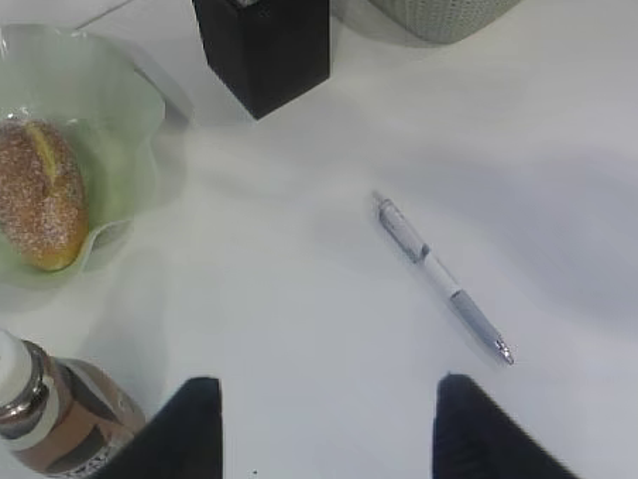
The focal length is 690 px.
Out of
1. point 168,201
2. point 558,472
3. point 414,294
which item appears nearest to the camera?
point 558,472

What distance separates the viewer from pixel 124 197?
0.49 metres

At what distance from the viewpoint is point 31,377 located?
11.51 inches

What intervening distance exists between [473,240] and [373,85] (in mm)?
153

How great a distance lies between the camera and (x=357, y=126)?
1.738 feet

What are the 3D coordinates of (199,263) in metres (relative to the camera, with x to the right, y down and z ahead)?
(-0.082, 0.017, 0.478)

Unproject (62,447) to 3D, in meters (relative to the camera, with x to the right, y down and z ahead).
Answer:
(-0.122, 0.099, 0.332)

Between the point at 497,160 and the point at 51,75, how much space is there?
0.33m

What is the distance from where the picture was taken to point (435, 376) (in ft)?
1.44

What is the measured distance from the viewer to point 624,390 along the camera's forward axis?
0.43 meters

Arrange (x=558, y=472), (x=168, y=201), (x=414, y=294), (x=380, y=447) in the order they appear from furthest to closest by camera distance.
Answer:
(x=168, y=201) > (x=414, y=294) > (x=380, y=447) > (x=558, y=472)

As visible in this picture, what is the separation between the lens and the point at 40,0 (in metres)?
0.59

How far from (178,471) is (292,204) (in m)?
0.41

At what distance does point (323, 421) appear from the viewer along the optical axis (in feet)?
1.40

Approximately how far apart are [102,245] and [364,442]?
225 millimetres

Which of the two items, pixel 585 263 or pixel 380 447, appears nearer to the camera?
pixel 380 447

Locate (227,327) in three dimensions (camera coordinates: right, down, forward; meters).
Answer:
(-0.060, 0.058, 0.456)

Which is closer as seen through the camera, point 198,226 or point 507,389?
point 507,389

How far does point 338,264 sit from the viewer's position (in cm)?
47.5

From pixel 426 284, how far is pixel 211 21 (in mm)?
238

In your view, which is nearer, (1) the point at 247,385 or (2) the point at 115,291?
(1) the point at 247,385

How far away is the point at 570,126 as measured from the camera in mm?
524

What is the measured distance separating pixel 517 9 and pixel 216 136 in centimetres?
27.1
